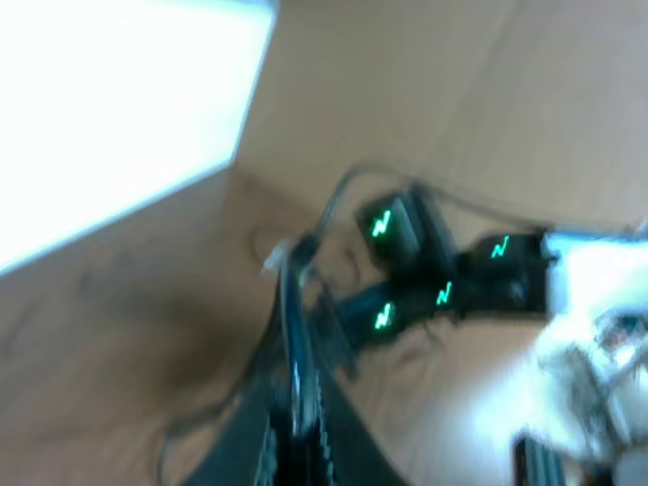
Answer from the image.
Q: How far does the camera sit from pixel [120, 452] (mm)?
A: 436 mm.
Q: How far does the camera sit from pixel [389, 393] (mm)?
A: 664 mm.
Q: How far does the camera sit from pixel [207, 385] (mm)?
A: 544 mm.
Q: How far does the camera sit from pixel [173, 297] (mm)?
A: 638 mm.
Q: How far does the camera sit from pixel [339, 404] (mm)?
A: 77 mm.
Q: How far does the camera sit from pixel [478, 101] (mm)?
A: 848 mm.
